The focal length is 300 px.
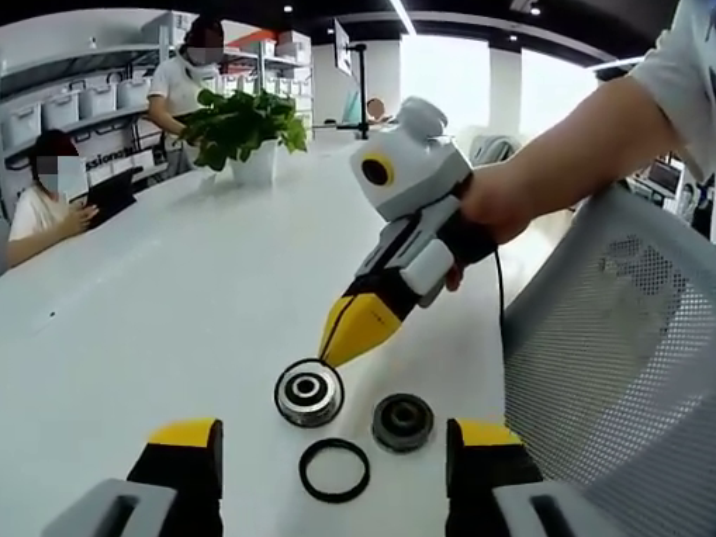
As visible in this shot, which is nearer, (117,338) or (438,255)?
(438,255)

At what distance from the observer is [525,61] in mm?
3500

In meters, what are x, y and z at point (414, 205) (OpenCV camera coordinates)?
(0.042, -0.047, 0.215)

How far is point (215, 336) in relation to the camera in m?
0.27

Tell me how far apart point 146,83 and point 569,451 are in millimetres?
2699

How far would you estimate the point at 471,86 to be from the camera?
403.5 centimetres

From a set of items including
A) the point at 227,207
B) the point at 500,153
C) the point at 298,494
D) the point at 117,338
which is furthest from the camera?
the point at 500,153

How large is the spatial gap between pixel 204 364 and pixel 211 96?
75.8 cm

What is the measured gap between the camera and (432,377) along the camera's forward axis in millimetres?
232

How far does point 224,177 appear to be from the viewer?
945mm

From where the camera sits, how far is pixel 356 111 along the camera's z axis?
6.217 ft

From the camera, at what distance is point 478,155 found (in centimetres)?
84.9

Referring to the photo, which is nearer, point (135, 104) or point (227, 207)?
point (227, 207)

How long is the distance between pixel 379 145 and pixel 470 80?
205.93 inches

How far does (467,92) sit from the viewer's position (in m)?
4.09

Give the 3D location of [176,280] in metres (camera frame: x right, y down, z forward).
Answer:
(-0.254, 0.013, 0.363)

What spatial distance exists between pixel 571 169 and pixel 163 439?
32.3 centimetres

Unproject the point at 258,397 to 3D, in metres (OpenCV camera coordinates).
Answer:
(-0.079, 0.102, 0.212)

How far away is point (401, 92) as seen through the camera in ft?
14.38

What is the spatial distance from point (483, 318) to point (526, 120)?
16.871 ft

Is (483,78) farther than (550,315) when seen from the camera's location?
Yes

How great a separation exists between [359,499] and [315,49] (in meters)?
5.67

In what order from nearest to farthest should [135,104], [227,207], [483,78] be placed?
[227,207] → [135,104] → [483,78]
